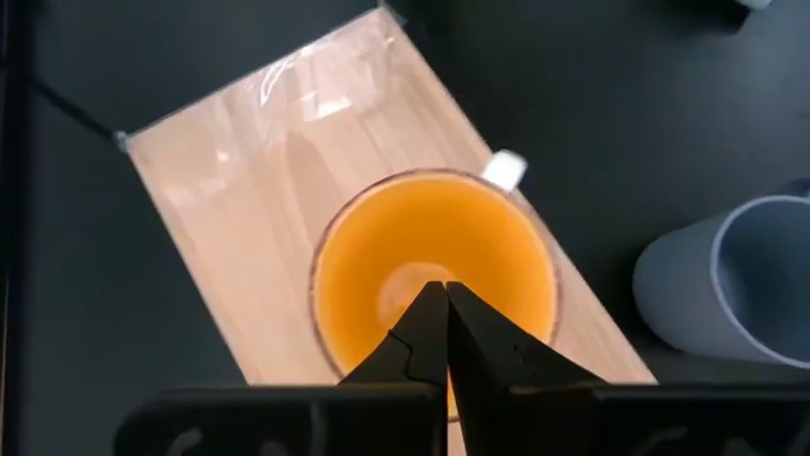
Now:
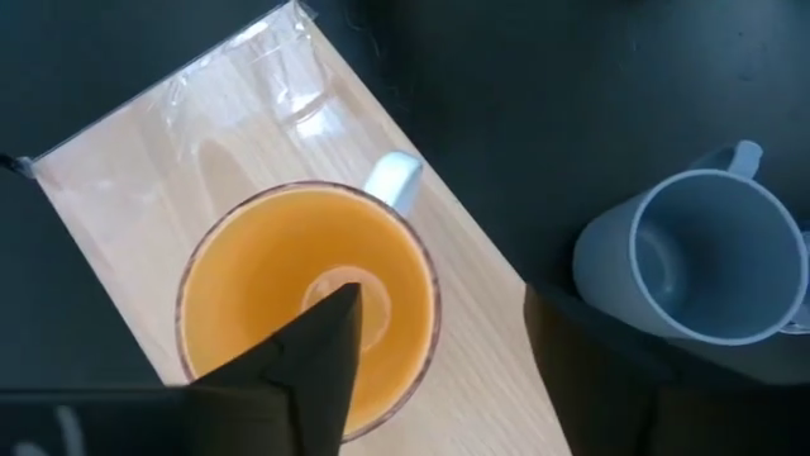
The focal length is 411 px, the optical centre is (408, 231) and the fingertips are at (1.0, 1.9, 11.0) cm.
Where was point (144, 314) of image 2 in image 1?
[223, 296]
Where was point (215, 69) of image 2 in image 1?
[305, 64]
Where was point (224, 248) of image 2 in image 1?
[353, 225]
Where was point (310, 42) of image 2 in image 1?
[396, 46]
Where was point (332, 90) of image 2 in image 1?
[413, 92]
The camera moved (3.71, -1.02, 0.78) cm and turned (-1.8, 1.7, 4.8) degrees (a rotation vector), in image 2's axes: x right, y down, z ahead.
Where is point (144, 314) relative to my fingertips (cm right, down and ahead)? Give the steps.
In image 1: (223, 296)
Lens distortion: small
With the camera's turn undone = (223, 296) rotated by (1.8, -1.7, -4.8) degrees = (215, 300)
Disparity in x = 215 − 144 = 71 px
Pixels from centre = 215 − 408 = -193 px
Depth = (focal length × move right − pixels from centre × move ahead) / disparity = (411 × 3.71 − (-193) × 0.78) / 71 = (1524.81 − (-150.54)) / 71 = 1675.35 / 71 = 23.6 cm
Right of the camera = (x − centre x) × depth / focal length = (144 − 408) × 23.6 / 411 = -15.2 cm
Down from the camera = (y − centre y) × depth / focal length = (314 − 231) × 23.6 / 411 = 4.8 cm
From the fingertips = (right, down, depth) − fingertips = (-15.2, 4.8, 23.6) − (1.0, 1.9, 11.0) = (-16.2, 2.9, 12.6) cm
Is that point where the fingertips would close? no
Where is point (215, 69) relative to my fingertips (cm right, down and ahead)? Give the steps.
In image 1: (305, 64)
Lens distortion: small
With the camera's turn undone = (305, 64) rotated by (1.8, -1.7, -4.8) degrees = (276, 57)
Disparity in x = 276 − 215 = 61 px
Pixels from centre = 276 − 408 = -132 px
Depth = (focal length × move right − pixels from centre × move ahead) / disparity = (411 × 3.71 − (-132) × 0.78) / 61 = (1524.81 − (-102.96)) / 61 = 1627.77 / 61 = 26.7 cm
Right of the camera ≈ -12.6 cm
Down from the camera ≈ -10.6 cm
From the fingertips = (right, down, depth) − fingertips = (-12.6, -10.6, 26.7) − (1.0, 1.9, 11.0) = (-13.6, -12.5, 15.7) cm
Is that point where the fingertips would close? no
